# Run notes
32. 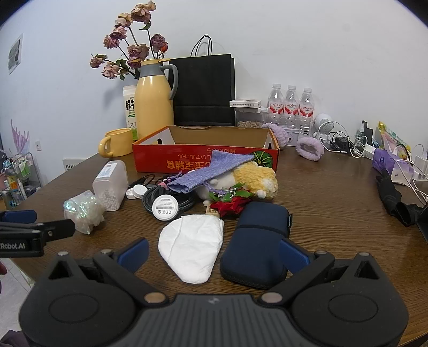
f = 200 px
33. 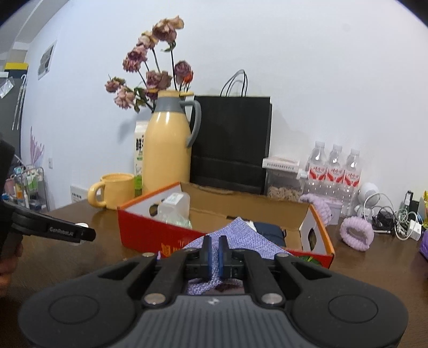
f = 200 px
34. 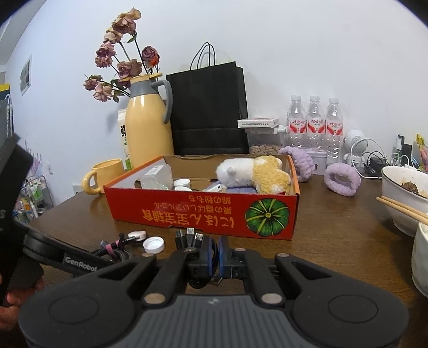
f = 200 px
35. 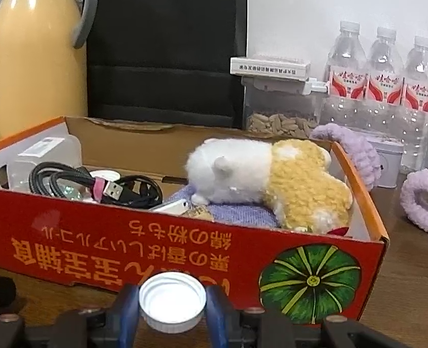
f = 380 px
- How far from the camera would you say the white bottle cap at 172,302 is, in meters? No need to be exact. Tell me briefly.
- Looks like 0.14 m.
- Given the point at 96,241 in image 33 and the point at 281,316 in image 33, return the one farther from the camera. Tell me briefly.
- I think the point at 96,241 in image 33.
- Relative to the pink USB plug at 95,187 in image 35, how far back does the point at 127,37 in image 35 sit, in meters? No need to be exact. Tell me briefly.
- Around 0.23 m, I think.
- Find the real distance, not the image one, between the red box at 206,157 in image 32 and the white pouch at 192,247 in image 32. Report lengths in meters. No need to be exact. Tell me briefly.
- Roughly 0.23 m in a straight line.
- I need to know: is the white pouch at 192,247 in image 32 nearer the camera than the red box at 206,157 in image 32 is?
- yes
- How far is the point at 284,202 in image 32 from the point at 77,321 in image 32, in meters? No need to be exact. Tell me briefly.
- Around 0.35 m.
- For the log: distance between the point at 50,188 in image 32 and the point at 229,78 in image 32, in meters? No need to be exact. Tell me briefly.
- I'd say 0.67 m.
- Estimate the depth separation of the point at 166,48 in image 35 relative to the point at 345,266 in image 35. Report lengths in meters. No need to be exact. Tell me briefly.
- It's 0.34 m farther away.
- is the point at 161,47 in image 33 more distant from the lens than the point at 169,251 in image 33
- yes
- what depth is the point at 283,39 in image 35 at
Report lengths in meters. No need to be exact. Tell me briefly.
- Estimated at 0.60 m.
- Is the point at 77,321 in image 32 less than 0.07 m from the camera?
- yes
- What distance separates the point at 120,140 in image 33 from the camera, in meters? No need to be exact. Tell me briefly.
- Somewhere near 0.88 m.
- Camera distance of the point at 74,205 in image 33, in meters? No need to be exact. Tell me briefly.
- Maybe 0.46 m.
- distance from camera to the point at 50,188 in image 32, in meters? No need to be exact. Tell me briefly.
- Roughly 0.41 m from the viewpoint.
